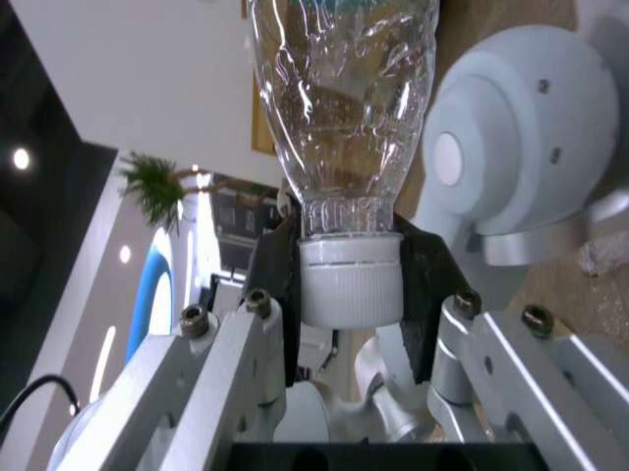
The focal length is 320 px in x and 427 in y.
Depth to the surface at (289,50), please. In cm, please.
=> 10.4cm.
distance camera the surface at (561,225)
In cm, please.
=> 17.8cm.
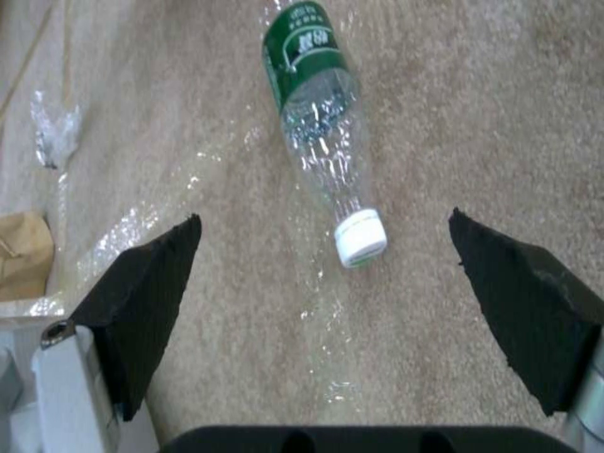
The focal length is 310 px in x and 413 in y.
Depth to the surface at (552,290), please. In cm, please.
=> 7.7cm.
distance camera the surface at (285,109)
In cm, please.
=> 23.2cm.
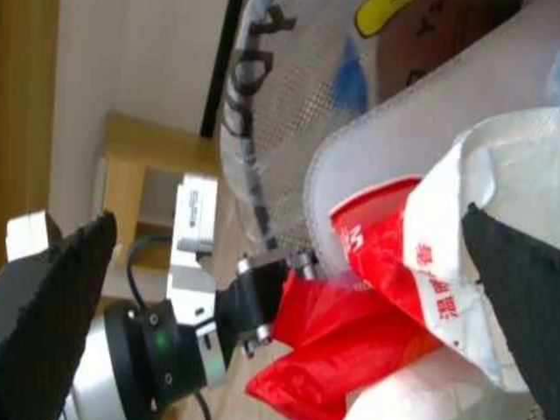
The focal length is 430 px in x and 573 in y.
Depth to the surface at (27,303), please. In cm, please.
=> 8.8cm.
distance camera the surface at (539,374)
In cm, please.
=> 9.9cm.
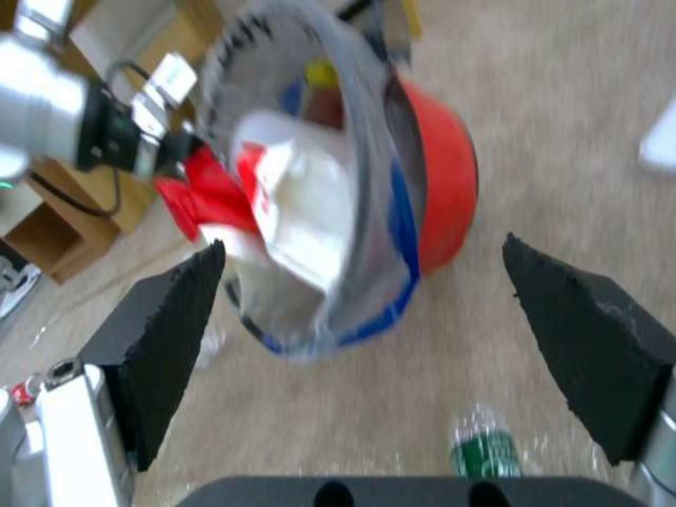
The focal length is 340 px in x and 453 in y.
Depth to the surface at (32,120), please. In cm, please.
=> 30.8cm.
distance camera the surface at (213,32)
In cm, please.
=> 134.7cm.
